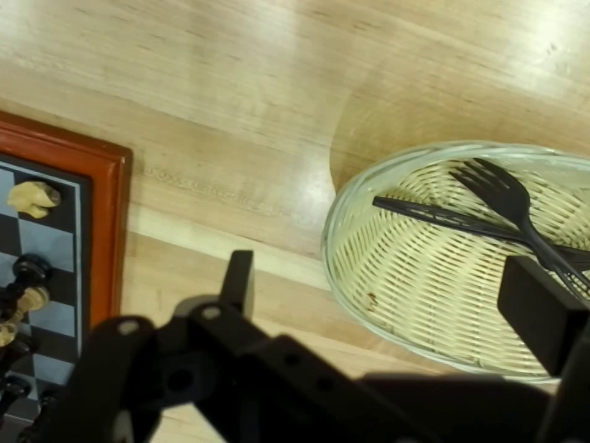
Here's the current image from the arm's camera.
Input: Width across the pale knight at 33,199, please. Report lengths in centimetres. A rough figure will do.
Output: That'd be about 3 cm.
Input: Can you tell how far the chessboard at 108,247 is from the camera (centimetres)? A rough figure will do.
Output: 33 cm or so.
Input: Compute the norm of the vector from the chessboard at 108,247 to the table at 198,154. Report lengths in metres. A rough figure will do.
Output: Looks like 0.10 m.
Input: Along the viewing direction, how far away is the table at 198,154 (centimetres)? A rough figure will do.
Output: Looks like 30 cm.
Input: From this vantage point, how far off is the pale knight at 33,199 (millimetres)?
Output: Roughly 303 mm from the viewpoint.
